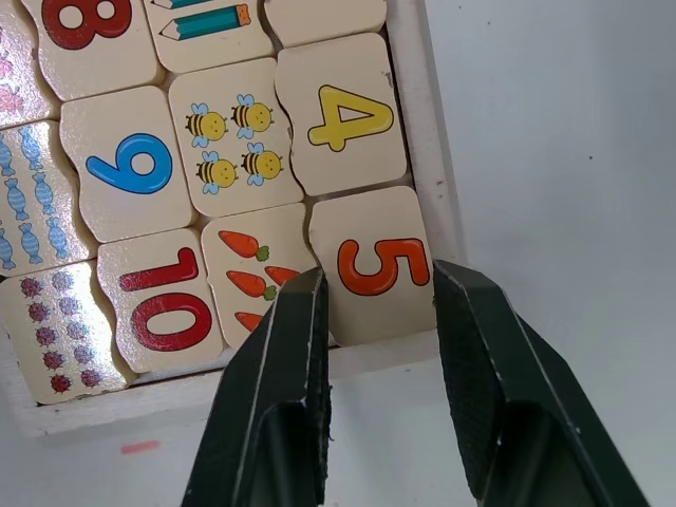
The spot at pixel 292,42 and the flat light-wood puzzle board seen at 417,63: distance?
a. 0.058 m
b. 0.008 m
c. 0.031 m
d. 0.016 m
c.

How far away does the flat light-wood puzzle board seen at 417,63 sit from the point where this was shot?
a. 0.100 m
b. 0.054 m
c. 0.186 m
a.

Find the distance between the spot at pixel 520,243 and the spot at pixel 373,259.
a. 0.041 m
b. 0.061 m
c. 0.018 m
d. 0.027 m
a.

Please tell me the depth of the spot at pixel 373,259 as seen from the camera.
a. 0.101 m
b. 0.164 m
c. 0.062 m
d. 0.038 m
a.

